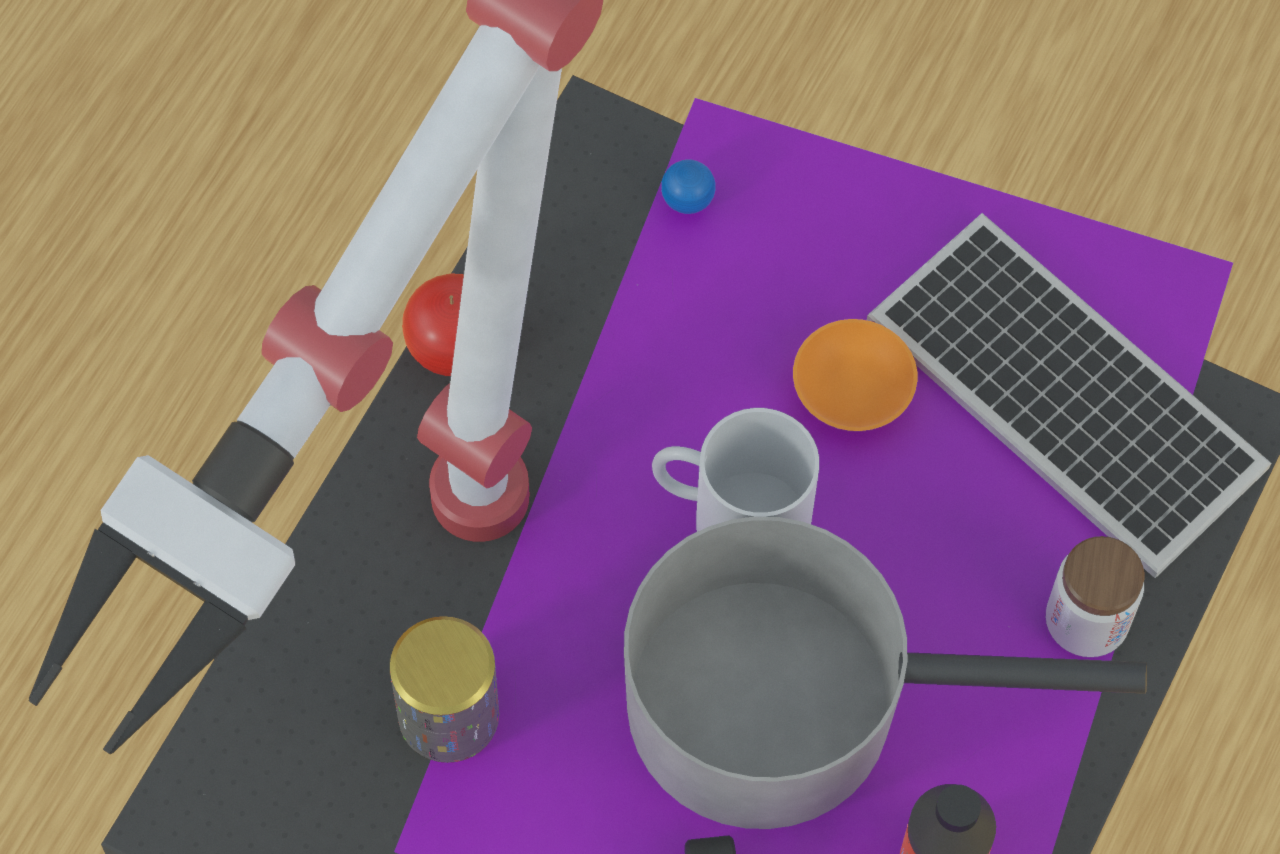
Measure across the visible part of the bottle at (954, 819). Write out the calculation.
Actual size: about 5.8 cm
Opposite edges: (909, 819), (994, 819)
Size in the image = 994 - 909 = 85 px
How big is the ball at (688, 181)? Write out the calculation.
Actual size: about 4.2 cm
Opposite edges: (684, 213), (691, 160)
Size in the image = sqrt((691 - 684)^2 + (213 - 160)^2) = 53 px
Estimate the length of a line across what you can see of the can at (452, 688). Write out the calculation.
Actual size: about 7.2 cm
Opposite edges: (394, 694), (496, 685)
Size in the image = sqrt((496 - 394)^2 + (694 - 685)^2) = 102 px
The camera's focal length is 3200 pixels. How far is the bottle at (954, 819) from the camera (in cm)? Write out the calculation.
Depth = focal length * actual size / size in the image = 3200 * 5.8 / 85 = 218.4 cm
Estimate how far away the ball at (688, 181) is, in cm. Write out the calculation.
Depth = focal length * actual size / size in the image = 3200 * 4.2 / 53 = 253.6 cm
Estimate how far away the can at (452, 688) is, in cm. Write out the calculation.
Depth = focal length * actual size / size in the image = 3200 * 7.2 / 102 = 225.9 cm
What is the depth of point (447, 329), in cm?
240.9
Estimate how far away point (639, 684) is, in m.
2.358
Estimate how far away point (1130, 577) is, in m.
2.300
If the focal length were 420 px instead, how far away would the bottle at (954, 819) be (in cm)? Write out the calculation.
Depth = focal length * actual size / size in the image = 420 * 5.8 / 85 = 28.7 cm
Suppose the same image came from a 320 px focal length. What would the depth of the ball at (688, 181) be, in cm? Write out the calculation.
Depth = focal length * actual size / size in the image = 320 * 4.2 / 53 = 25.4 cm
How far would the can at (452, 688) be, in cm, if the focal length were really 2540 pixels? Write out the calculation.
Depth = focal length * actual size / size in the image = 2540 * 7.2 / 102 = 179.3 cm
